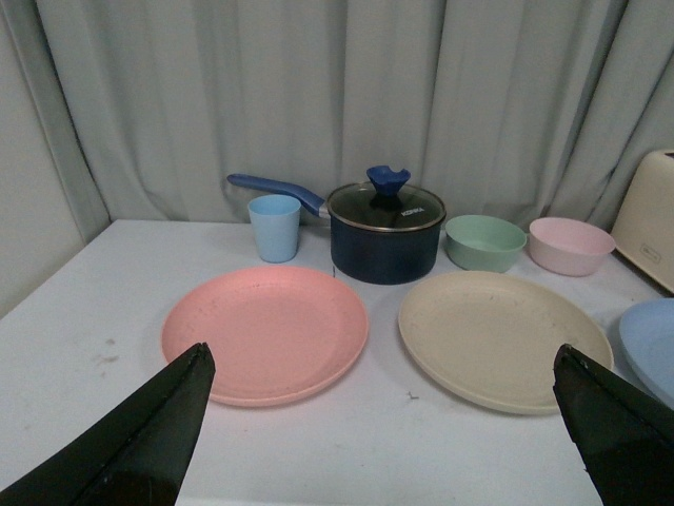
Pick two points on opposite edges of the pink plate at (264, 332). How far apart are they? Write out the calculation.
Actual size: about 21.9 cm
Opposite edges: (161, 336), (368, 336)
Size in pixels = 368 - 161 = 207 px
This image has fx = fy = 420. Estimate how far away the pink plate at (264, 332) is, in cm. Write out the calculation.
Depth = focal length * actual size / size in pixels = 420 * 21.9 / 207 = 44.4 cm
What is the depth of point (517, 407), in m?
0.379
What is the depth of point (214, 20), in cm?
55.2
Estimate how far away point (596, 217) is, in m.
0.694
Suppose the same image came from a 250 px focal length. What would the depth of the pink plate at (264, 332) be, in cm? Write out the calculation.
Depth = focal length * actual size / size in pixels = 250 * 21.9 / 207 = 26.4 cm
